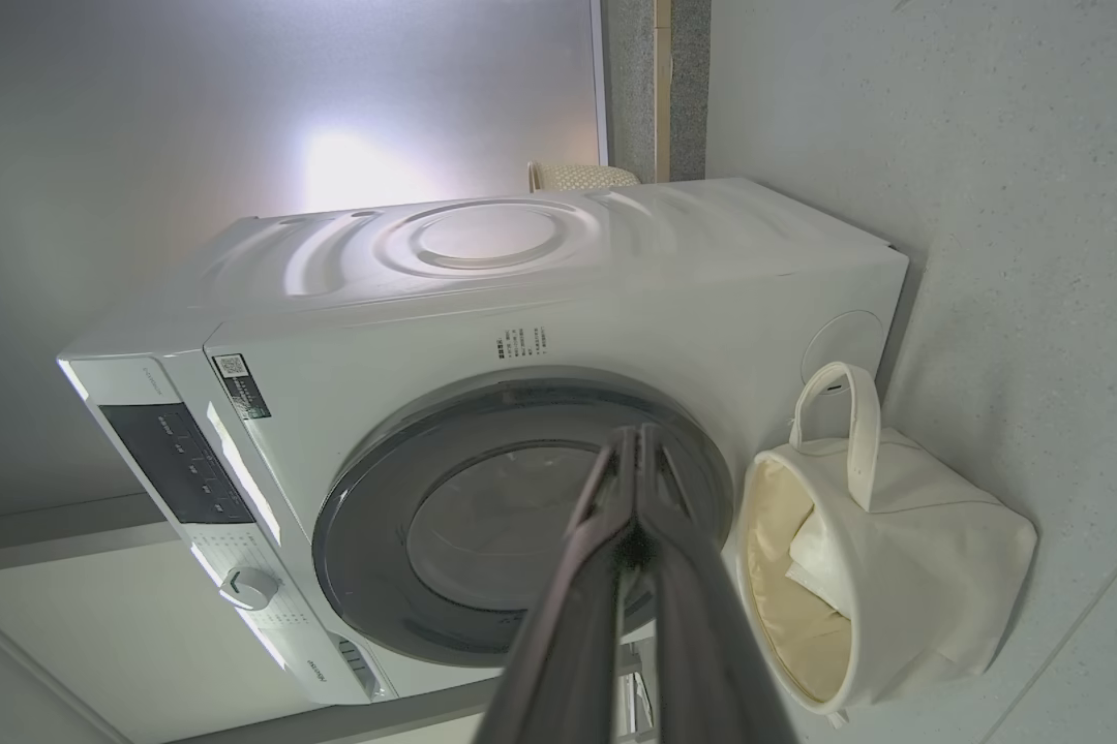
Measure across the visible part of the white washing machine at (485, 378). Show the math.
Real span ≈ 84.9 cm
Opposite edges: (191, 549), (793, 201)
Span in pixels = sqrt((793 - 191)^2 + (549 - 201)^2) = 695 px
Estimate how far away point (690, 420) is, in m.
0.552
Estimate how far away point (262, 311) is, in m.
0.473
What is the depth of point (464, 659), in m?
0.689
